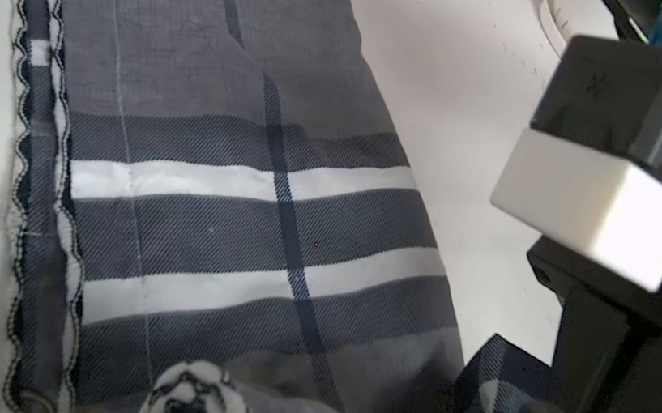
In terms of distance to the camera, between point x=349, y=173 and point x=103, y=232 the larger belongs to point x=349, y=173.
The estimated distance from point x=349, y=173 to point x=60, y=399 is 16.9 centimeters.
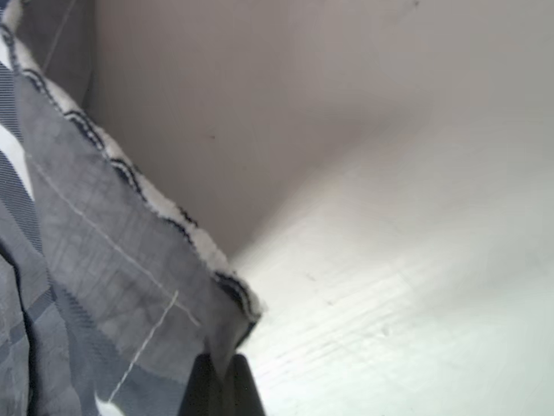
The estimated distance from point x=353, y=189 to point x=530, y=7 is 6.8 centimeters.
